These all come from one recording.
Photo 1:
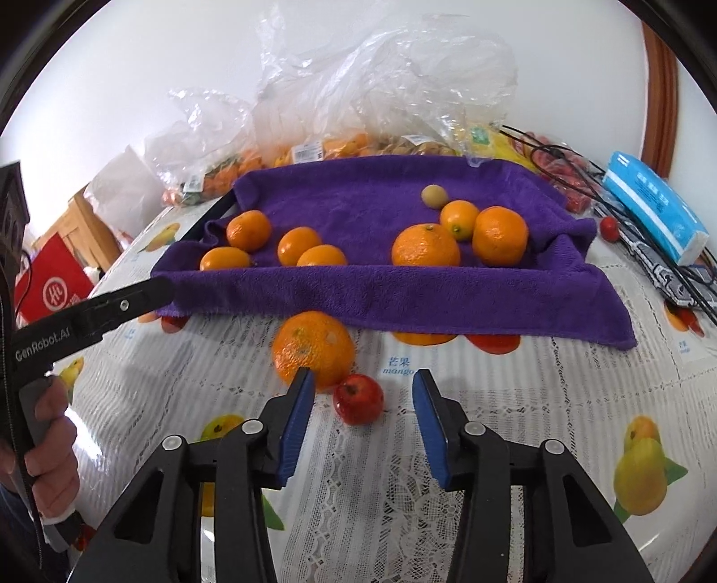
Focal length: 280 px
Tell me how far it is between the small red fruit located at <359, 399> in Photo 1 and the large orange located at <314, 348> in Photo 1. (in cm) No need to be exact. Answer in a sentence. The Euclidean distance from the small red fruit located at <359, 399> in Photo 1 to the large orange located at <314, 348> in Photo 1 measures 3 cm.
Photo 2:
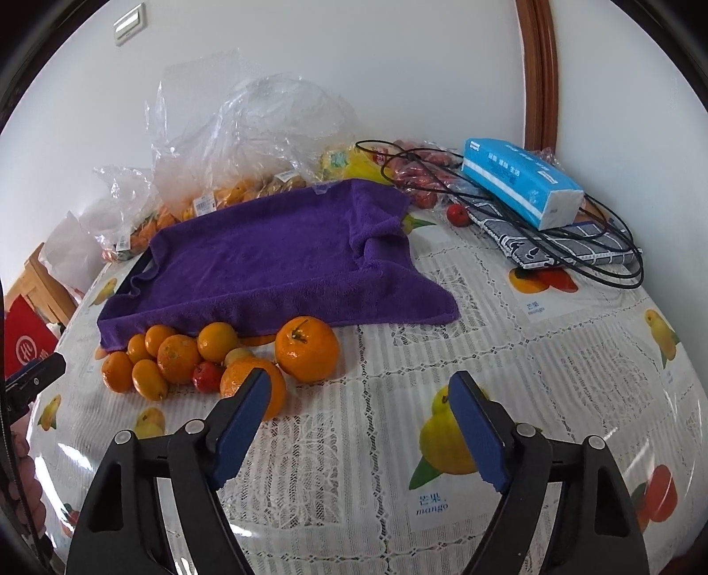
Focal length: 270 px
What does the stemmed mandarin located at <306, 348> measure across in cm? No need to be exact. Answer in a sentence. Measured across, the stemmed mandarin located at <306, 348> comes to 4 cm.
